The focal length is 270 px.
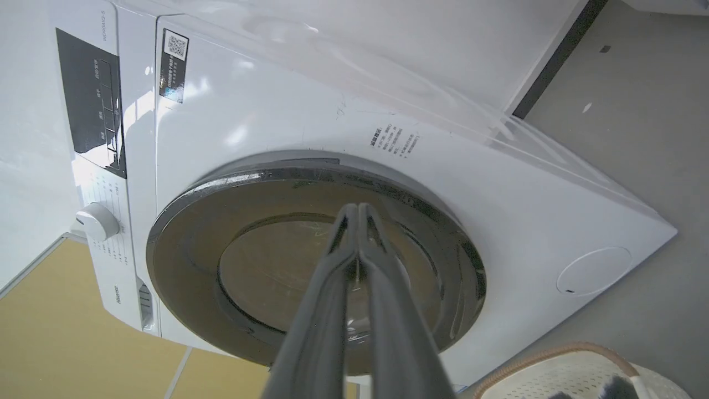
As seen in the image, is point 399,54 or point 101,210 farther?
point 399,54

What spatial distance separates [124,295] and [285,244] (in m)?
0.352

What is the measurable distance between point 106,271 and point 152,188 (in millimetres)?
267

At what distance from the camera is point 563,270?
0.415 m

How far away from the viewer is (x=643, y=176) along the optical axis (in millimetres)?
459

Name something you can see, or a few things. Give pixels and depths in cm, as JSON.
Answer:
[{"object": "door", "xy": [266, 266], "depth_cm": 45.4}]

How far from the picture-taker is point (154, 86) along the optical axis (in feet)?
0.894

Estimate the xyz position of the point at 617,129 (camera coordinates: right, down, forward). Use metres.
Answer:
(0.528, -0.134, 0.526)

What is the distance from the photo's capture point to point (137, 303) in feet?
1.644

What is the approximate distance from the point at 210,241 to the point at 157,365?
905mm

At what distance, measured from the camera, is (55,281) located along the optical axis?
0.947m

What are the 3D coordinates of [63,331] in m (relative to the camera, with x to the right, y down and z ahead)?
(-0.983, 0.455, 0.865)

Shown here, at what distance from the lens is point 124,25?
244 mm

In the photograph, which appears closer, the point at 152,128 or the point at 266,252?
the point at 152,128

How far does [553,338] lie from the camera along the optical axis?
0.513 metres

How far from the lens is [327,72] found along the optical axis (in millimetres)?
282

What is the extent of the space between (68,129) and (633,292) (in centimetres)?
84.6

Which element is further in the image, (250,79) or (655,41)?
(655,41)
